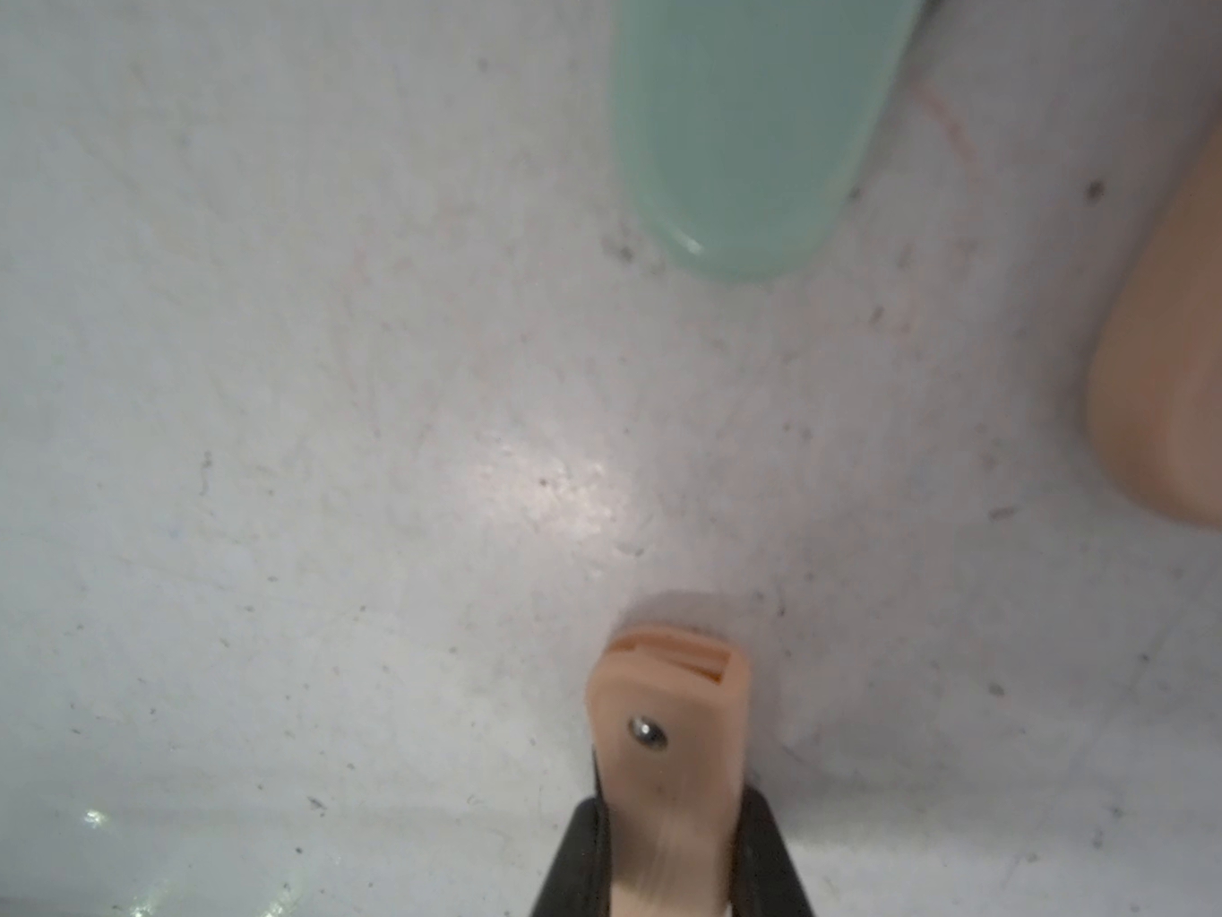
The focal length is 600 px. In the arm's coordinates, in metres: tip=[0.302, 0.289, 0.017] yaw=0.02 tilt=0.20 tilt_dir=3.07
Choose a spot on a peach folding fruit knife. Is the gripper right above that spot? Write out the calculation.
Peach folding fruit knife: pixel (668, 789)
Going straight down, the gripper lands at: (675, 830)
Offset right in the image ≈ 0.001 m
Offset up in the image ≈ 0.017 m
Image right, in the arm's axes = (cos(yaw), sin(yaw)) = (cos(0.02), sin(0.02)) = (1.000, 0.020)
Image up, in the arm's axes = (-sin(yaw), cos(yaw)) = (-0.020, 1.000)
Move = offset right × image right + offset up × image up = 0.001 × (1.000, 0.020) + 0.017 × (-0.020, 1.000) = (0.001, 0.017) m
Goal = tip + move = (0.302, 0.289) + (0.001, 0.017) = (0.303, 0.306) m
Distance to move = √(0.001² + 0.017²) = 0.017 m
Lined up (within 0.02 m)? 0.017 < 0.02, so yes
